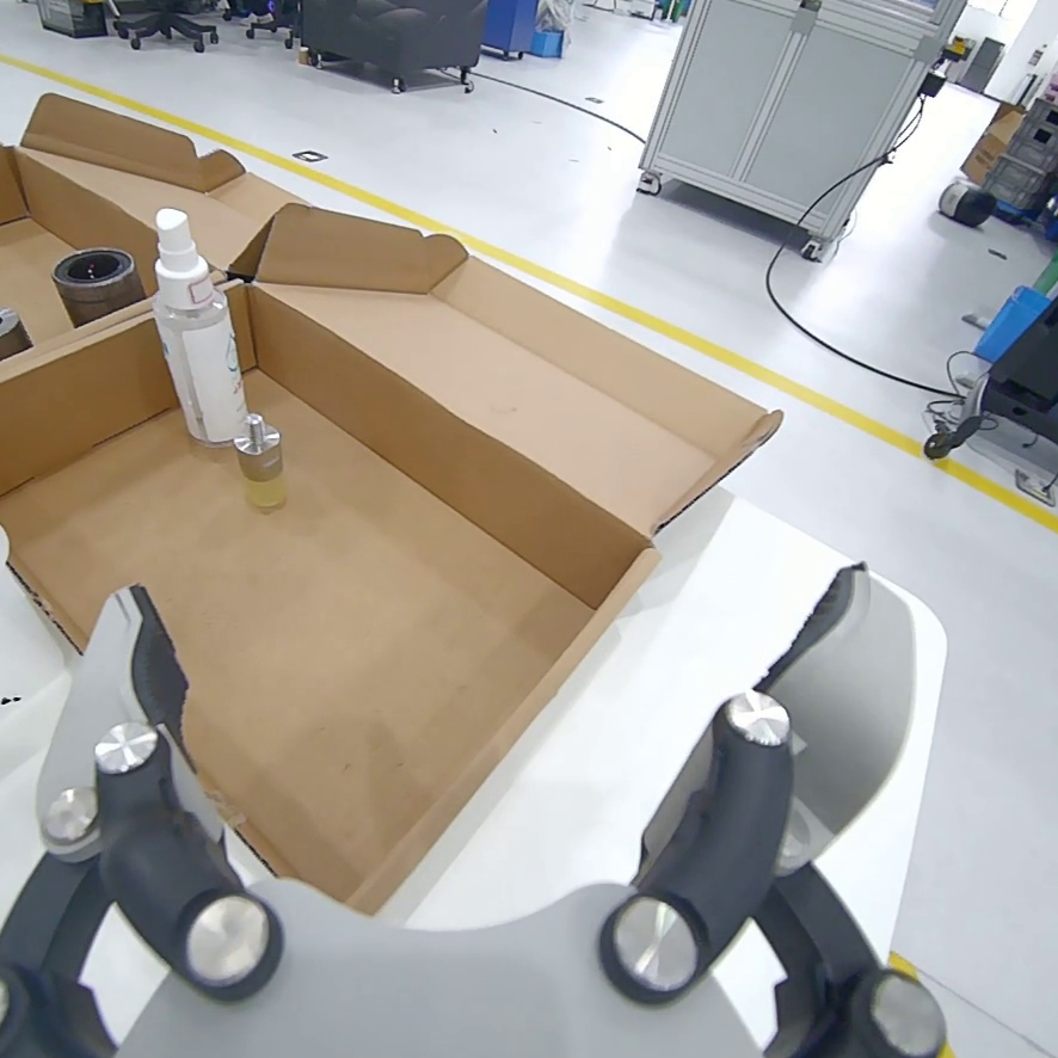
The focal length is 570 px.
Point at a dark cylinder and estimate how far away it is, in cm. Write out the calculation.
Pixel: (93, 283)
Endpoints: (59, 297), (135, 266)
Apparent size = √((135 − 59)² + (297 − 266)²) = 82 px
Actual size ≈ 5.1 cm
Distance = focal length × actual size / apparent size = 570 × 5.1 / 82 = 35.5 cm
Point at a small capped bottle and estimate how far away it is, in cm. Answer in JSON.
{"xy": [259, 467], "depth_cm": 33.0}
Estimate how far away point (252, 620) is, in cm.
30.8
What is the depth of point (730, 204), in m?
2.712
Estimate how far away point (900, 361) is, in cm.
193.3
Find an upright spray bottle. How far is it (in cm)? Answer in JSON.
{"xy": [196, 336], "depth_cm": 31.6}
